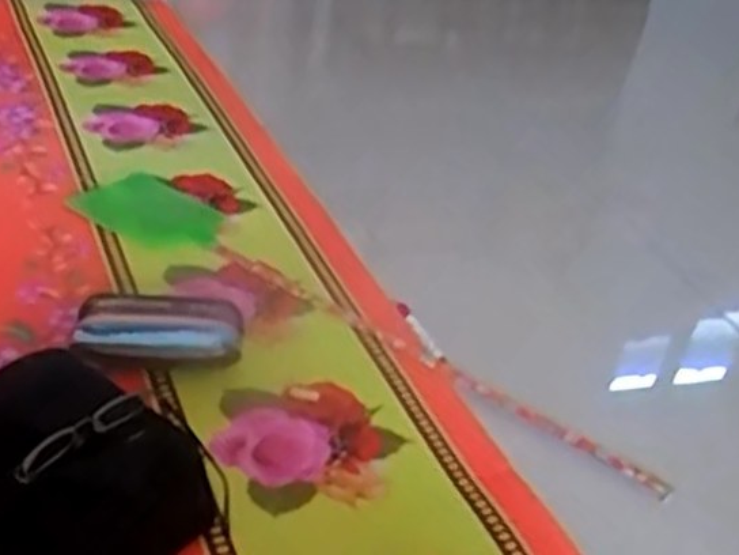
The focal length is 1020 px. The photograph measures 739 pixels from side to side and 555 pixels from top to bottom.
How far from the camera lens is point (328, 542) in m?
0.81

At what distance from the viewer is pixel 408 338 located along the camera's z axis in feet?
3.42

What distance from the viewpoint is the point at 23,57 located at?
1.52m

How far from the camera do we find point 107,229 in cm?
114.7

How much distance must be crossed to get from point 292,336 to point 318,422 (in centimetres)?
11.5

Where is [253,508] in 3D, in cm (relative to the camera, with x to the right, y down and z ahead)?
(-9.5, 18.9, 83.1)

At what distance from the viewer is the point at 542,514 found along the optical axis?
2.880 ft

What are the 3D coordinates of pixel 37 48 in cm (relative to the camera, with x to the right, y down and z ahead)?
(-50.8, -35.0, 155.0)

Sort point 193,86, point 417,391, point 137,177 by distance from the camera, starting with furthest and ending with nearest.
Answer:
point 193,86
point 137,177
point 417,391

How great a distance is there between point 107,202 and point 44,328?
260 millimetres

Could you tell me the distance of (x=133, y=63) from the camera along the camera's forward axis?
153.0 cm

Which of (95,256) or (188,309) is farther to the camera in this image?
(95,256)

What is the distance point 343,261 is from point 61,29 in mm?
775

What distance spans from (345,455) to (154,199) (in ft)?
1.53

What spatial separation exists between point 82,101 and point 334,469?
0.77 m

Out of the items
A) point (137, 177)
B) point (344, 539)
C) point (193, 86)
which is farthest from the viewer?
point (193, 86)

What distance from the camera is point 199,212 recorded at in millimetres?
1201

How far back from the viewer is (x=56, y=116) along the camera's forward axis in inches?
53.91

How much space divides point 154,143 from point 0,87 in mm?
274

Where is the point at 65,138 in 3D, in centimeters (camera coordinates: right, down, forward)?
(-39.6, -18.2, 132.2)

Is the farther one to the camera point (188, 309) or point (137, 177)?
point (137, 177)

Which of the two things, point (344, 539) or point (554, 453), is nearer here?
point (344, 539)

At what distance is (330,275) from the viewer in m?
1.11
